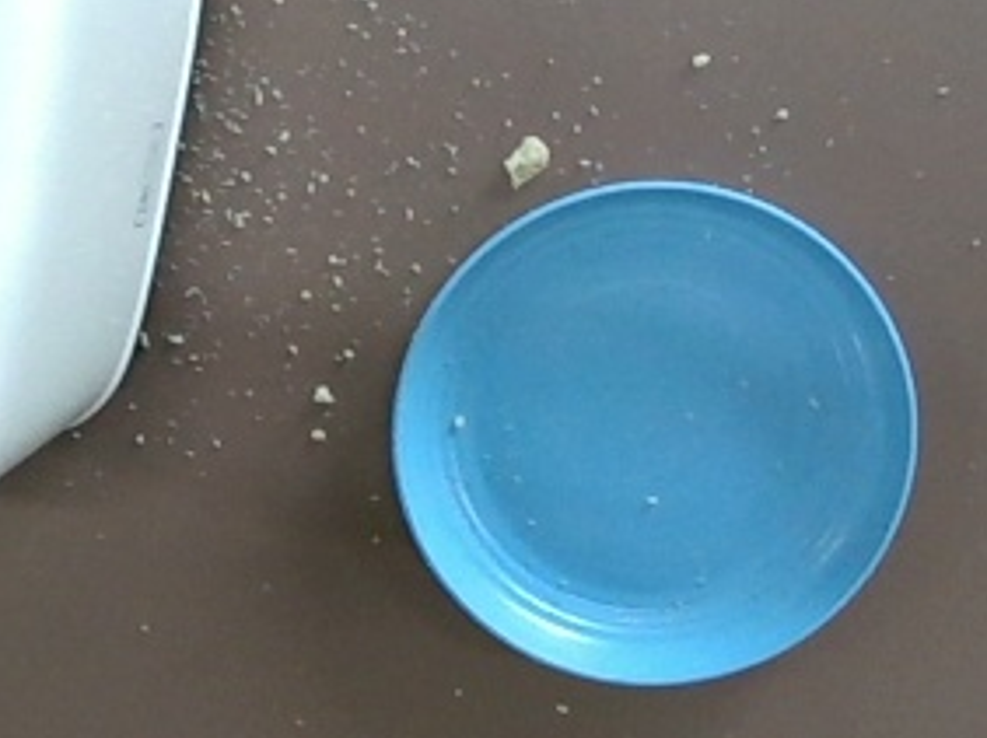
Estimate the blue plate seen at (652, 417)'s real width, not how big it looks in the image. Approximately 0.197 m.
